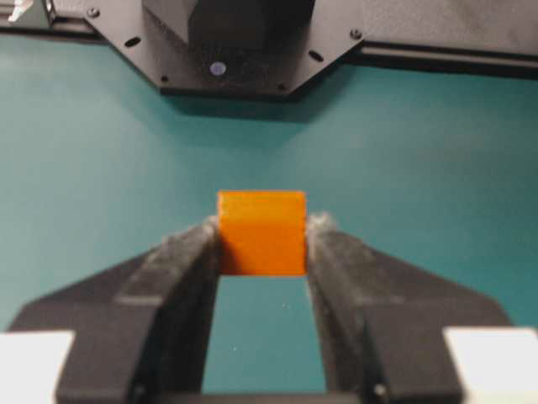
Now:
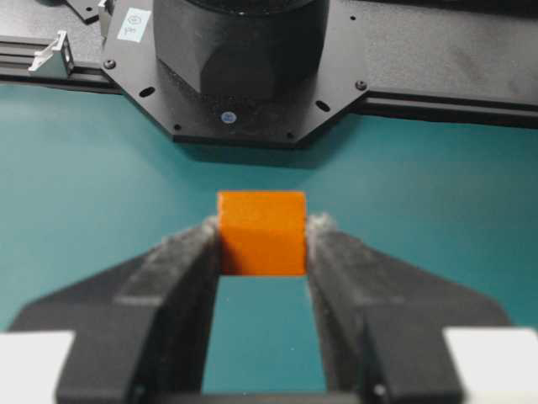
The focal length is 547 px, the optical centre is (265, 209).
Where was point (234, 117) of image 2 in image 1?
[224, 68]
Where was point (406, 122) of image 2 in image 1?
[402, 74]
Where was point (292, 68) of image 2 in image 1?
[283, 16]
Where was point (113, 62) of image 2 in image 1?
[97, 10]
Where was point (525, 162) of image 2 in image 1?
[524, 114]
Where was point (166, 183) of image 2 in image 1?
[153, 138]
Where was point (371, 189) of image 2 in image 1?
[366, 143]
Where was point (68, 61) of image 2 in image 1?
[50, 10]
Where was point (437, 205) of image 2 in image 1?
[433, 159]
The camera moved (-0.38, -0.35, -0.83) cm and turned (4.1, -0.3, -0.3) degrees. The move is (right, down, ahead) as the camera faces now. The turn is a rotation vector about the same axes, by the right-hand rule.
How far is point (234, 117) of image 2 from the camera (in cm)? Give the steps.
In image 1: (224, 68)
Lens distortion: small
Corrected for the turn = (224, 68) rotated by (-4.1, 0.3, 0.3) degrees = (228, 109)
Shift in y = 109 - 117 = -8 px, too small to triangulate
Depth by eye ~ 35.5 cm
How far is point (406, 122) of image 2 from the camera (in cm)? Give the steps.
In image 1: (402, 74)
Lens distortion: small
Corrected for the turn = (402, 74) rotated by (-4.1, 0.3, 0.3) degrees = (404, 115)
Shift in y = 115 - 122 = -7 px, too small to triangulate
Depth by eye ~ 39.9 cm
